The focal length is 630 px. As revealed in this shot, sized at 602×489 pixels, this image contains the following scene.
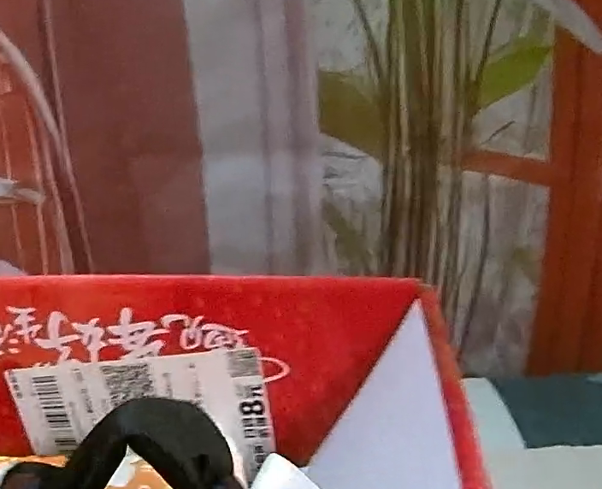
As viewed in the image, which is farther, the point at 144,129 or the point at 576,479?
the point at 144,129

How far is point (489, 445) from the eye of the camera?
36.1 centimetres

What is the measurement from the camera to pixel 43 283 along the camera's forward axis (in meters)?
0.27

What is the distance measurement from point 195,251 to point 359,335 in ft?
0.93

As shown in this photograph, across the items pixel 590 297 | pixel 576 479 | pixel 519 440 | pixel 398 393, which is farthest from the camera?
pixel 590 297

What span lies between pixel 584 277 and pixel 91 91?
1.413ft

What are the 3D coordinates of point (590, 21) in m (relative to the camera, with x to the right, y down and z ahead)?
(0.233, -0.174, 0.439)

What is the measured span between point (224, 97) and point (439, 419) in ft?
1.11

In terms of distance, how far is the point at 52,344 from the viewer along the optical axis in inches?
10.96

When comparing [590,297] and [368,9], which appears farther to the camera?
[590,297]

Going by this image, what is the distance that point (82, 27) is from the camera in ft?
1.47

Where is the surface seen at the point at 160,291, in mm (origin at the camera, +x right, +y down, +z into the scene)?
(-60, 20, 269)

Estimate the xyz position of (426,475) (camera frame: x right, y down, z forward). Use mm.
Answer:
(41, 69, 186)

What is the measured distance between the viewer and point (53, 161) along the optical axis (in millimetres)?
493

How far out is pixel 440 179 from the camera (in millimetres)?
494

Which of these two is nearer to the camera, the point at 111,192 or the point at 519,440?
the point at 519,440

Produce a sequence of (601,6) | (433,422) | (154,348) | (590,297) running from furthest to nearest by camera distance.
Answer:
1. (590,297)
2. (601,6)
3. (154,348)
4. (433,422)

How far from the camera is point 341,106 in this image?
1.562 feet

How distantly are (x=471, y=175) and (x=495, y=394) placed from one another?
0.17 m

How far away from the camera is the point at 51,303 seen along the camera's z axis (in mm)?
272

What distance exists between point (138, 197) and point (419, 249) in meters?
0.23

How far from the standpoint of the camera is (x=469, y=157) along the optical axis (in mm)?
484

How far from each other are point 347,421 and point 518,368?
0.32 metres
